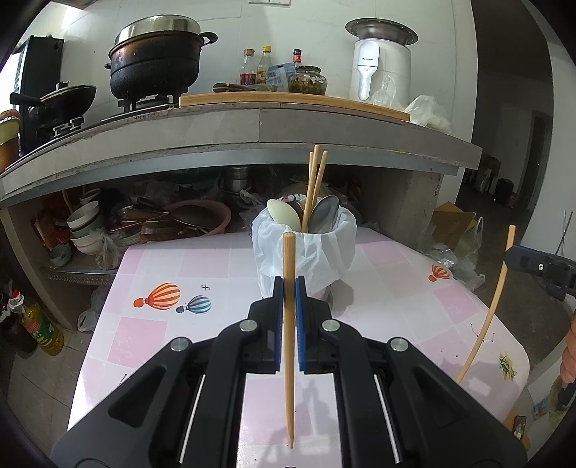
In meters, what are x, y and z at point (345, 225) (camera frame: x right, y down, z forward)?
(0.068, -0.004, 0.265)

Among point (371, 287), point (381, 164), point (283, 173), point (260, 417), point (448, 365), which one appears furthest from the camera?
point (283, 173)

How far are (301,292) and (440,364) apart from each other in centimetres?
32.7

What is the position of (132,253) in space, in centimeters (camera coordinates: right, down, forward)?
(-35.0, 5.6, 40.2)

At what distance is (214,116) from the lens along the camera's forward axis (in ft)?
0.99

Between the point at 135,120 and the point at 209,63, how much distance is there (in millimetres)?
606

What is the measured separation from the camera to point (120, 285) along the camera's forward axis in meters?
0.34

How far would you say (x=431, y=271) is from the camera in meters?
0.44

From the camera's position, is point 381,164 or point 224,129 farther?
point 381,164

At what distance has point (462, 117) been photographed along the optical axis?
3.062 ft

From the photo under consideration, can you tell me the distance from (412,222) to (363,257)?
0.739 ft

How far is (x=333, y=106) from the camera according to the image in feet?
1.09

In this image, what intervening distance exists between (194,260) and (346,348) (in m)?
0.41

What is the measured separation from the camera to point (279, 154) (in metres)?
0.40

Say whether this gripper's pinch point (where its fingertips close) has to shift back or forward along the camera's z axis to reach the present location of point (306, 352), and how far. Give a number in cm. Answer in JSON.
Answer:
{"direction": "back", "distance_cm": 6.3}

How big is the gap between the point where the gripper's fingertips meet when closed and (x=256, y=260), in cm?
16.9

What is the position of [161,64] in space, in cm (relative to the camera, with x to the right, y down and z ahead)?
(-30.6, -39.4, 35.1)

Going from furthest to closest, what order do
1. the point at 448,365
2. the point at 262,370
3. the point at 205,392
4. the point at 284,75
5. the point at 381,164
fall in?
the point at 284,75
the point at 381,164
the point at 448,365
the point at 262,370
the point at 205,392

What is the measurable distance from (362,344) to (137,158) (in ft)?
1.33

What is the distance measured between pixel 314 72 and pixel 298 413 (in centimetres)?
81.6

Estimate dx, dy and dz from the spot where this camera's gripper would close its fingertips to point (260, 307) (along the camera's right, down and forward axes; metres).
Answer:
(-0.013, 0.001, -0.035)

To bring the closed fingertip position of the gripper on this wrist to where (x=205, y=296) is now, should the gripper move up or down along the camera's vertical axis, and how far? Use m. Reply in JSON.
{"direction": "down", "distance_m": 0.083}

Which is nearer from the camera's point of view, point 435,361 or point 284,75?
point 435,361

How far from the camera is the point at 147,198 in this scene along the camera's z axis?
26.24 inches

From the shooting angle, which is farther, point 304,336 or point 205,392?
point 304,336

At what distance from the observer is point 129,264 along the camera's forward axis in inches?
14.86

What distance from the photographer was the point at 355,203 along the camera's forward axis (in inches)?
29.74
